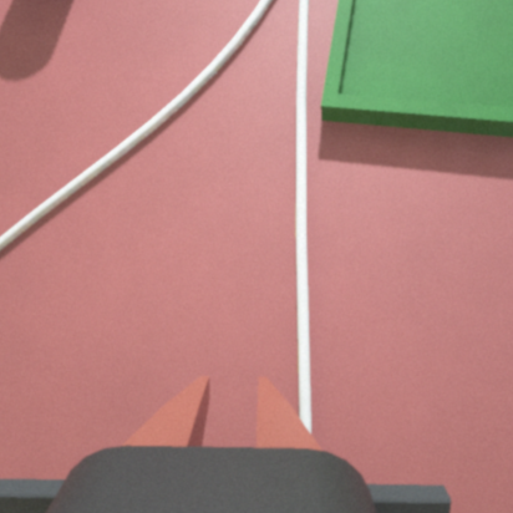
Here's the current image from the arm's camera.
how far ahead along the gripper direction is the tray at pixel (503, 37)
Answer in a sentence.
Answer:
The remaining forward travel before the fingers are even with the tray at pixel (503, 37) is 8.4 centimetres.
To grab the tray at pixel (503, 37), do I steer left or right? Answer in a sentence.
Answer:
To line up with the tray at pixel (503, 37), the gripper must shift right.
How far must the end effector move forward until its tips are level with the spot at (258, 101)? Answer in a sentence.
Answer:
The forward offset of the spot at (258, 101) from the gripper's fingertips along the gripper's pointing direction is 9.2 centimetres.
